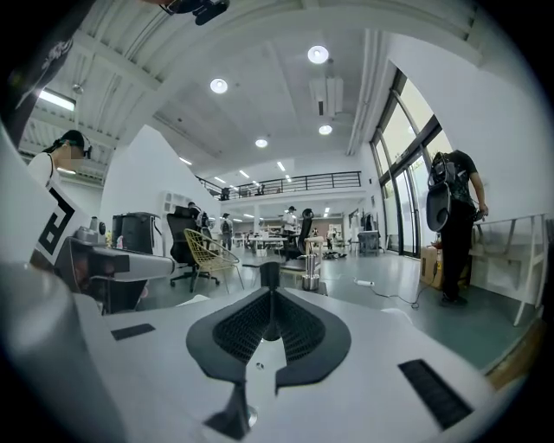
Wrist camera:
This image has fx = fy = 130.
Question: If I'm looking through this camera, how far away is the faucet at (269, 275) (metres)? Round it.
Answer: 0.2m

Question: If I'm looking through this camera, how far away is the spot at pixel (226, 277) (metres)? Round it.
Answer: 2.0m

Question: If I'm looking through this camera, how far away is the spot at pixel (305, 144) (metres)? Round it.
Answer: 5.6m

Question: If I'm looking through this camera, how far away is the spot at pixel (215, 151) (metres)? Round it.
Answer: 6.3m

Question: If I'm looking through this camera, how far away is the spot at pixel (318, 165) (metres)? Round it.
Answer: 5.7m

